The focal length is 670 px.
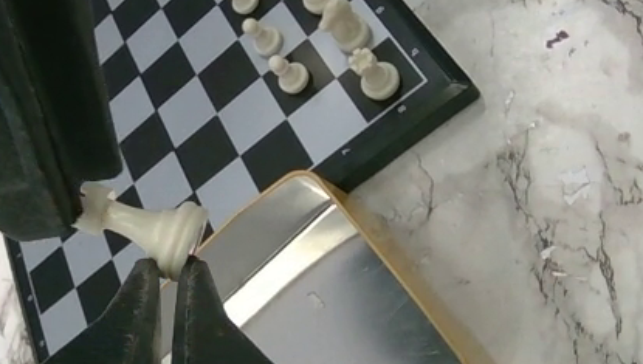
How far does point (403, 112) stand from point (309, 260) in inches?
3.25

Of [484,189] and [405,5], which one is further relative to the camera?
[405,5]

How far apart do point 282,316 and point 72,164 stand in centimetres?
19.3

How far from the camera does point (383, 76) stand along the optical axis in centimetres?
31.6

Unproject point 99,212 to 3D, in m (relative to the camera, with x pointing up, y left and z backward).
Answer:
(-0.007, 0.048, -0.138)

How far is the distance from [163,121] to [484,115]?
175 millimetres

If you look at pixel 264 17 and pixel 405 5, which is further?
pixel 264 17

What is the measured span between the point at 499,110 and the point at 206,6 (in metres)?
0.179

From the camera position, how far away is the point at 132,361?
3.44 inches

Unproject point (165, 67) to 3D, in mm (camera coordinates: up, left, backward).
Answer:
(69, 94, -393)

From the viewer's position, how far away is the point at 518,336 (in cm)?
28.2

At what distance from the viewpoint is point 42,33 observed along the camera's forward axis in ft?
0.466

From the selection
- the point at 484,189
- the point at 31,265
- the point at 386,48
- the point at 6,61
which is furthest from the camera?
the point at 31,265

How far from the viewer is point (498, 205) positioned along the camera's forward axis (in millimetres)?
301

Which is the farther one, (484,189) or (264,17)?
(264,17)

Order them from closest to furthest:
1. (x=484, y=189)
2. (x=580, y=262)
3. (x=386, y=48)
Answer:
(x=580, y=262) → (x=484, y=189) → (x=386, y=48)

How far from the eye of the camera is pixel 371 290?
1.019 feet

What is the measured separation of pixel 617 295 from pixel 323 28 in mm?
165

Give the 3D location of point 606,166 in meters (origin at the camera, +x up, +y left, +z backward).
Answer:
(0.006, -0.110, -0.288)

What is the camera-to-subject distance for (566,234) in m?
0.286

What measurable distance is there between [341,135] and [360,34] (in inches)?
1.93

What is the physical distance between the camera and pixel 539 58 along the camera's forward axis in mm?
313

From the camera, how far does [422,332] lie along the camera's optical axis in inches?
11.60
